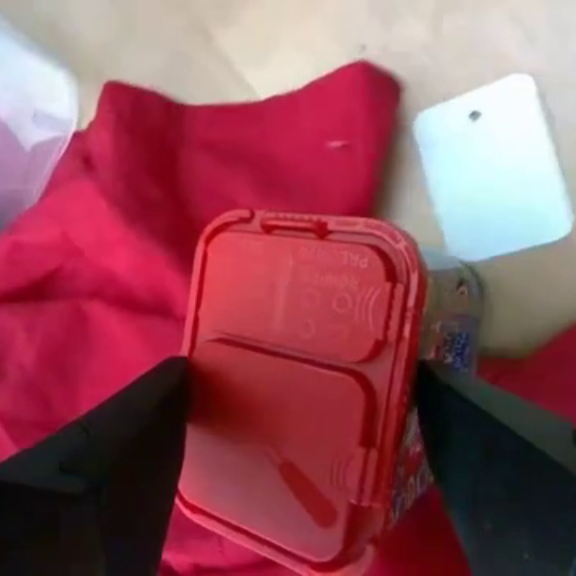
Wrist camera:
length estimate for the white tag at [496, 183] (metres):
0.050
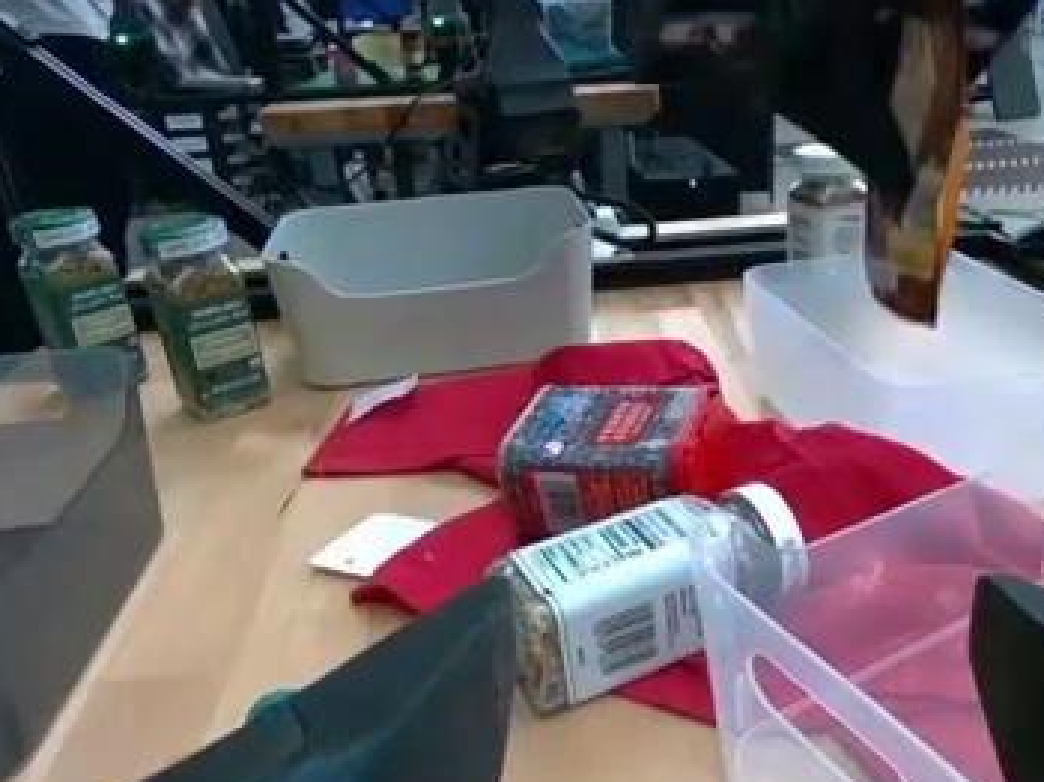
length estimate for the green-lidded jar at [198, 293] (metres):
0.115
